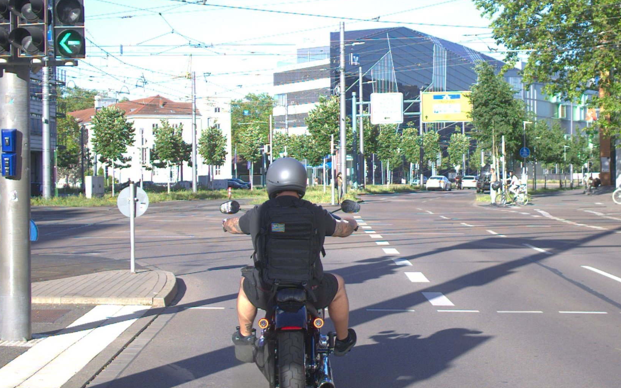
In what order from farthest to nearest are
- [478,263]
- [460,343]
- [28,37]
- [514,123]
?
1. [514,123]
2. [478,263]
3. [460,343]
4. [28,37]

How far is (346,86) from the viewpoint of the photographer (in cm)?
7155

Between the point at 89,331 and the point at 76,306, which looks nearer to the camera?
the point at 89,331

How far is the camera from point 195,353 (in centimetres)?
1089

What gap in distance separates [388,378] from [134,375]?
186 centimetres

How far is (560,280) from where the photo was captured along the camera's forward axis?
18074 millimetres

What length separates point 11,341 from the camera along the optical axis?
11.2m

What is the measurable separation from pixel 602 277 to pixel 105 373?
10674mm

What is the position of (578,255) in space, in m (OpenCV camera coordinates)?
(4.72, 1.08, 22.94)

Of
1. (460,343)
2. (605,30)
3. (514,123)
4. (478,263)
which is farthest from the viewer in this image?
(514,123)

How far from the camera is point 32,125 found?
11.3 meters

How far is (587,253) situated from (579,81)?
43.8m

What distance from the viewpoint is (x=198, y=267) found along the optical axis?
785 inches

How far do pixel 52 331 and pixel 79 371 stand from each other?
2474 millimetres

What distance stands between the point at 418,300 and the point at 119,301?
3.57 m

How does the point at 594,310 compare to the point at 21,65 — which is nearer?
the point at 21,65

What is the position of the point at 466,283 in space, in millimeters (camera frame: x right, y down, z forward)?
(2124, 1210, 17750)

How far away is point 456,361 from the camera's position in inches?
412

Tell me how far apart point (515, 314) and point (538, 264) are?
22.9 ft

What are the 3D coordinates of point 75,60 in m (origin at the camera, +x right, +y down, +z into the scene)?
(-1.98, -1.12, 11.04)

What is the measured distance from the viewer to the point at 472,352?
11123 mm

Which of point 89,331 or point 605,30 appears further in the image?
point 605,30

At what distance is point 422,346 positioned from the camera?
37.4ft
